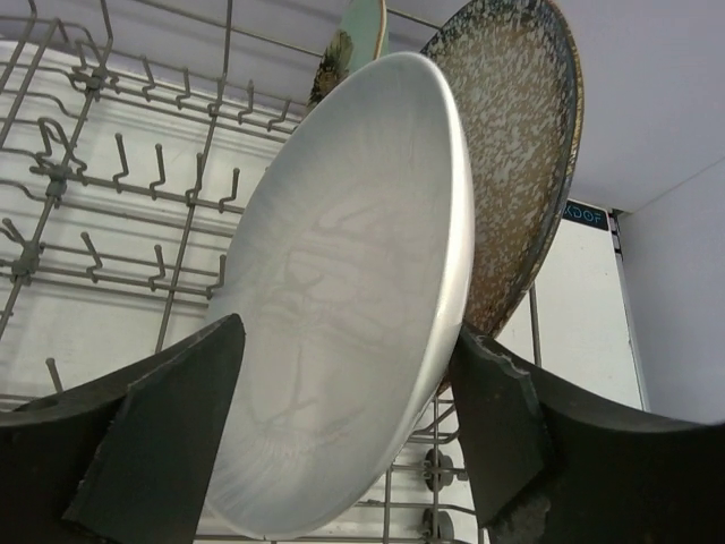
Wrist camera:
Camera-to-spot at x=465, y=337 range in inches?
Approx. 5.0 inches
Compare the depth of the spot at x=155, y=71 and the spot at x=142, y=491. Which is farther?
The spot at x=155, y=71
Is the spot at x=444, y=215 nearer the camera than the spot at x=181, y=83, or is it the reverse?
The spot at x=444, y=215
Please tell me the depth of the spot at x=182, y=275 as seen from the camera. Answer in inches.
Approx. 15.0 inches
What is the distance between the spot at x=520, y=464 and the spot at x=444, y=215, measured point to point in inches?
Approx. 2.4 inches
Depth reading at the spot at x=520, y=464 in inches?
Approx. 3.4 inches
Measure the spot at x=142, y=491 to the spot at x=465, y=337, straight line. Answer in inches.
Approx. 3.4 inches
